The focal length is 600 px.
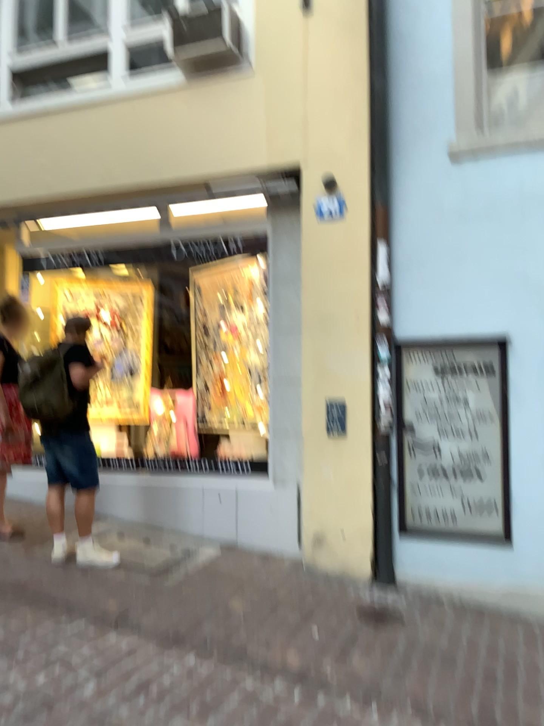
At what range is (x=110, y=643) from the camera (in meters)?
3.11

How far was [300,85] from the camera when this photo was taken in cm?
456

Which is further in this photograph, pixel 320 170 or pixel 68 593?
pixel 320 170

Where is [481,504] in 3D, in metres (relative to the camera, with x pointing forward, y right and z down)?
(3.95, 1.38, 0.98)

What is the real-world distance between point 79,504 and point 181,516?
95 centimetres

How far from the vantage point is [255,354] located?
4859 millimetres

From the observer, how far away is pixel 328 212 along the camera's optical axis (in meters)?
4.39

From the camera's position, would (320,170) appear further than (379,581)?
Yes

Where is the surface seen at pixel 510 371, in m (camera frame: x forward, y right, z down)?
(3.92, 1.55, 0.11)

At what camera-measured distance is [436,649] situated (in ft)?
11.4

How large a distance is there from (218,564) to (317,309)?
2011 millimetres

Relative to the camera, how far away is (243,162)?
468 centimetres

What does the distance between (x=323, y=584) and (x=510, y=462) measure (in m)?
1.51

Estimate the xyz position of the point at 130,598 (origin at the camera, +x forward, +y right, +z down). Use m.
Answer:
(3.73, -0.87, 1.50)

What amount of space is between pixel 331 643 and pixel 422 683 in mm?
532

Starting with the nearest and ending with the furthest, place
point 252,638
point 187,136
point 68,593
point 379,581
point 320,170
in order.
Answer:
point 252,638, point 68,593, point 379,581, point 320,170, point 187,136

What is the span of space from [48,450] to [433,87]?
12.2 ft

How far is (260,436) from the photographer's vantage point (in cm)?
480

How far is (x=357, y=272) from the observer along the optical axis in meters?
4.29

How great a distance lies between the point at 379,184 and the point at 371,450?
1.88 m

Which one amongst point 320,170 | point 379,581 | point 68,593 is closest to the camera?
point 68,593

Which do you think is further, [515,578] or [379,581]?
[379,581]

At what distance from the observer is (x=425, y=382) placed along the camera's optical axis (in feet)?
13.6
